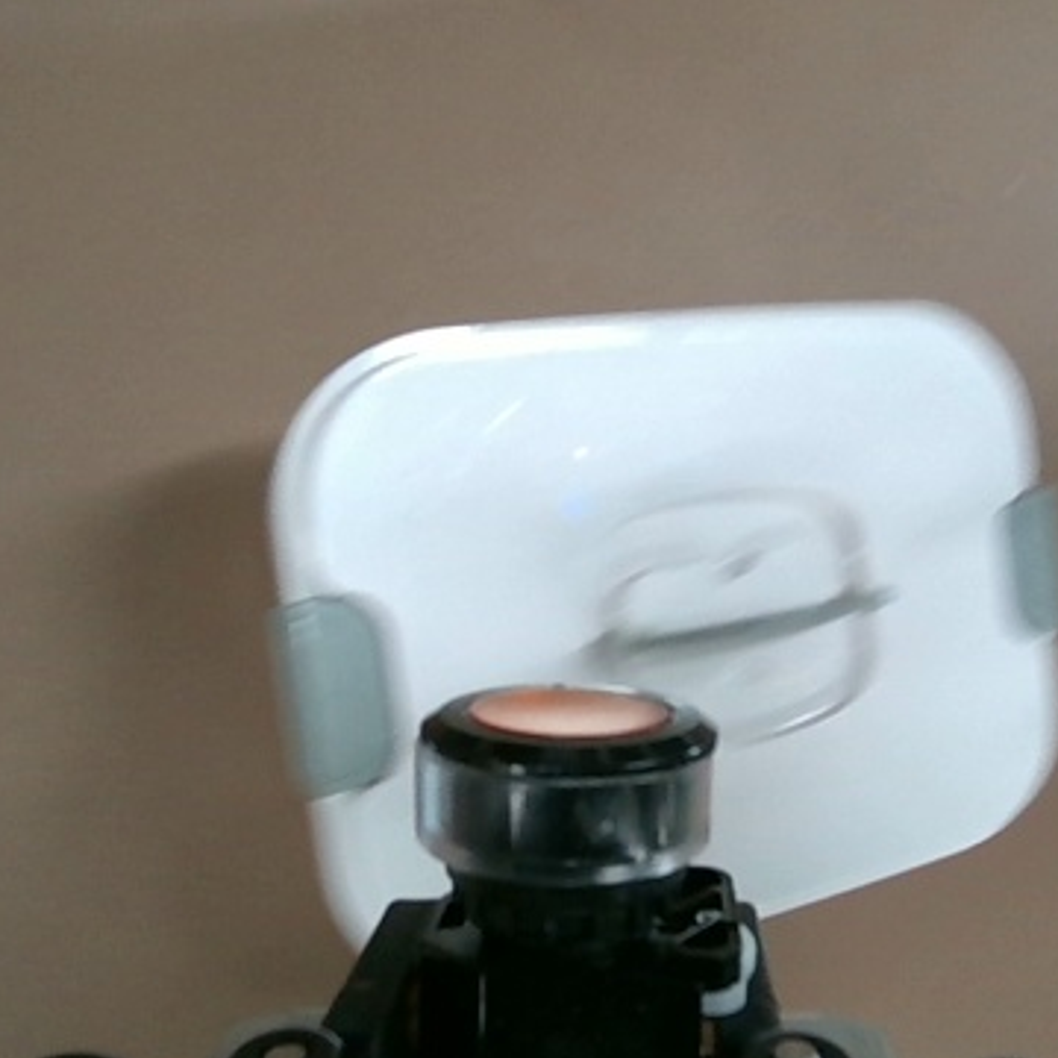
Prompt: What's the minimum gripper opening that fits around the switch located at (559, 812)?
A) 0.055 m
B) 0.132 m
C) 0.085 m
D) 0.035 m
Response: D) 0.035 m

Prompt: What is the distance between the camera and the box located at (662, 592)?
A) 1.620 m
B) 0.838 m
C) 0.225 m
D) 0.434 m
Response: D) 0.434 m

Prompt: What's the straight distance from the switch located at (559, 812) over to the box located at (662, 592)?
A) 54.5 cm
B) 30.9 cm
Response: B) 30.9 cm

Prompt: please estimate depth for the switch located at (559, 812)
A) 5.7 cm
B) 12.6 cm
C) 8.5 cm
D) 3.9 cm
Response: B) 12.6 cm

